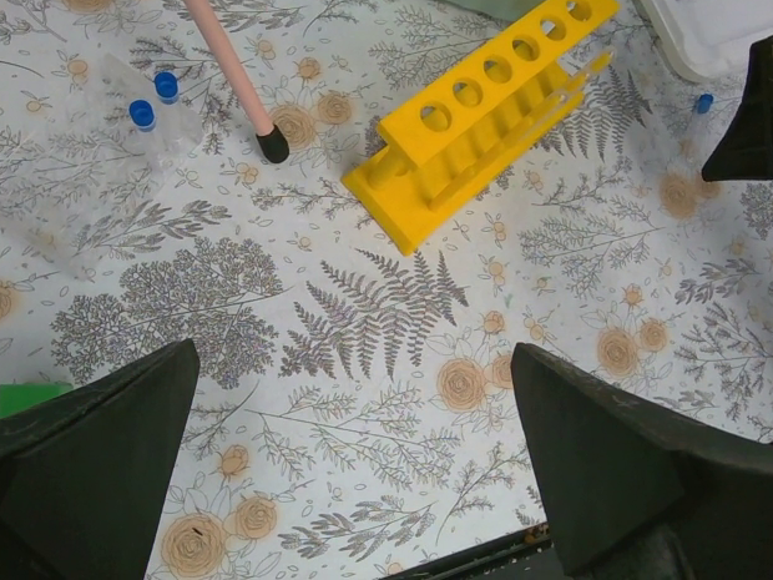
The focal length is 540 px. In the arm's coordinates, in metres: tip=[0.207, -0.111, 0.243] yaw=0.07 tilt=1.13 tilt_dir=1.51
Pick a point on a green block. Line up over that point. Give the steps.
Green block: at (18, 396)
Where the gripper would land: (269, 390)
Gap right in the image ≈ -0.145 m
Gap up in the image ≈ -0.006 m
Image right, in the arm's axes = (cos(yaw), sin(yaw)) = (cos(0.07), sin(0.07)) = (0.998, 0.070)
Image up, in the arm's axes = (-sin(yaw), cos(yaw)) = (-0.070, 0.998)
Move = gap right · image right + gap up · image up = -0.145 · (0.998, 0.070) + (-0.006) · (-0.070, 0.998) = (-0.144, -0.016) m
Target = tip + move = (0.207, -0.111) + (-0.144, -0.016) = (0.063, -0.127) m
Distance to move = √((-0.144)² + (-0.016)²) = 0.145 m
Lined up before the move (within 0.02 m)? 0.145 ≥ 0.02, so no
